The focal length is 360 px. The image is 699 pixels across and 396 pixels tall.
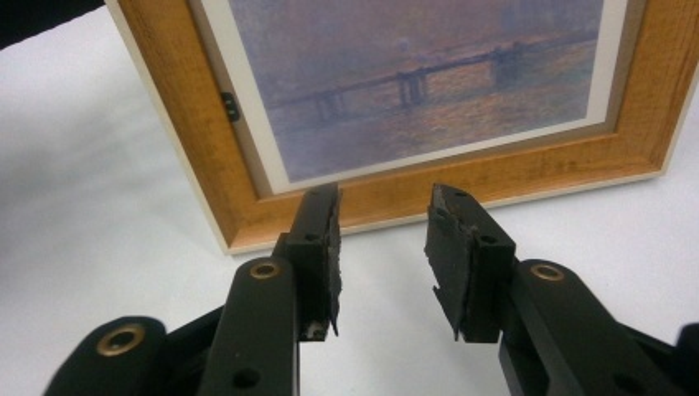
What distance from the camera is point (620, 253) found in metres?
0.18

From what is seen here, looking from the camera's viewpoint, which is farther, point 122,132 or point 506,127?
point 122,132

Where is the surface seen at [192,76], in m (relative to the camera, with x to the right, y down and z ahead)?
(-0.071, -0.055, 0.162)

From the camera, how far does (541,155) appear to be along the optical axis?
19.3 centimetres

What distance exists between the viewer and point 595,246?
0.614ft

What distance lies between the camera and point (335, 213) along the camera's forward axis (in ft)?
0.31

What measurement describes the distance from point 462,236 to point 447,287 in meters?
0.01

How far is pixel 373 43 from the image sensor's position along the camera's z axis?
159mm

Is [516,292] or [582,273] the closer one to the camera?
[516,292]

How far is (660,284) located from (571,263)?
0.04 metres

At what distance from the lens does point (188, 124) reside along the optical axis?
17.1 centimetres

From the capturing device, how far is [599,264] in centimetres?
18.1

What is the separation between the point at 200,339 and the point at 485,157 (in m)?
0.17

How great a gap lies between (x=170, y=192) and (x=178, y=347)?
21.0cm

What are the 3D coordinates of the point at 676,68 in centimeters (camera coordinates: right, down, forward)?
(15.5, -6.1, 16.8)

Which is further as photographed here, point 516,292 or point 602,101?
point 602,101

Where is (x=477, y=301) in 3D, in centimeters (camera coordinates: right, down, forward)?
(2.7, 2.2, 7.6)

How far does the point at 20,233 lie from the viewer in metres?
0.24

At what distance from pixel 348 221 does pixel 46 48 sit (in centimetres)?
41.7

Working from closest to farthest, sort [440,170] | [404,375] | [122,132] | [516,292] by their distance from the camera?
[516,292], [404,375], [440,170], [122,132]

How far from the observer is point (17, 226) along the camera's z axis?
248 mm

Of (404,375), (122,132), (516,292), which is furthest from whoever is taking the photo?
(122,132)

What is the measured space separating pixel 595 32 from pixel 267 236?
0.624ft
